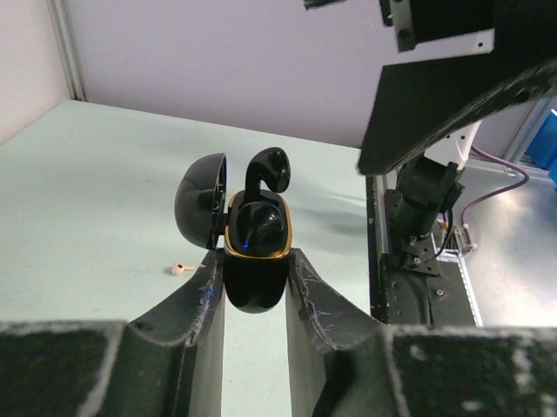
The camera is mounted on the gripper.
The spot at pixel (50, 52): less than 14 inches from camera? No
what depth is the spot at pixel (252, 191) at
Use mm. 132 millimetres
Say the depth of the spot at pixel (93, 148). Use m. 0.724 metres
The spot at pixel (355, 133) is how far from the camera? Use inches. 34.8 inches
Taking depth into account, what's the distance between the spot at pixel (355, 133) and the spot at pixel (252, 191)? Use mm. 795 millimetres
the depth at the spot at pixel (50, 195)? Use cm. 60.8 centimetres
